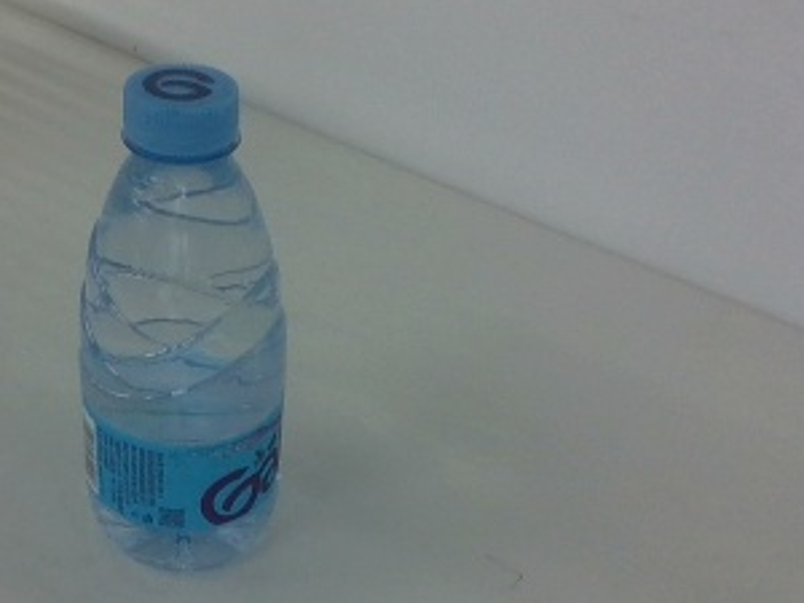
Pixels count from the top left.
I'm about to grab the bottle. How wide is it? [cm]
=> approx. 6.0 centimetres
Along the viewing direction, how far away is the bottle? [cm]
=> approx. 34.3 centimetres
